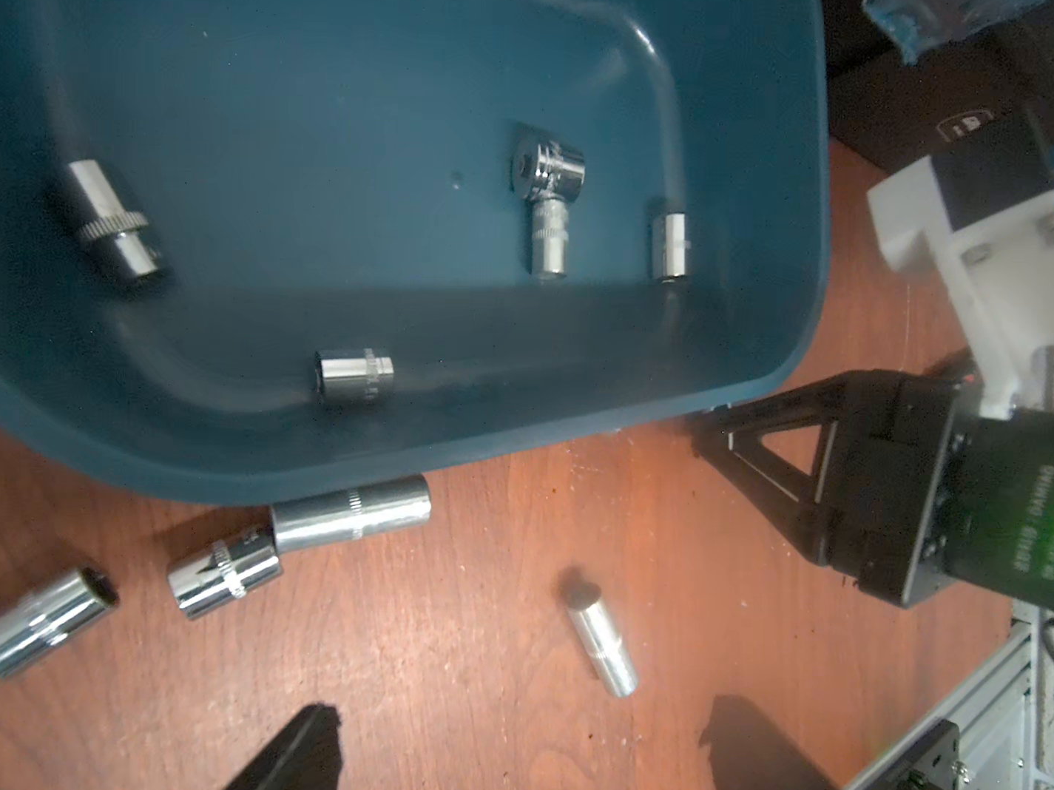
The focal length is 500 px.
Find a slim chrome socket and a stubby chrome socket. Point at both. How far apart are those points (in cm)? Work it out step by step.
Slim chrome socket: pixel (78, 598), depth ≈ 12.2 cm
Stubby chrome socket: pixel (547, 167), depth ≈ 17.9 cm
Gap across the image ≈ 17.3 cm
Depth gap = 17.9 - 12.2 = 5.7 cm
Total distance = sqrt(gap across the image^2 + depth gap^2) = sqrt(17.3^2 + 5.7^2) = 18.2 cm
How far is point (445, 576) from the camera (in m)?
0.189
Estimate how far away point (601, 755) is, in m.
0.236
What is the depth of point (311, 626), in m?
0.165
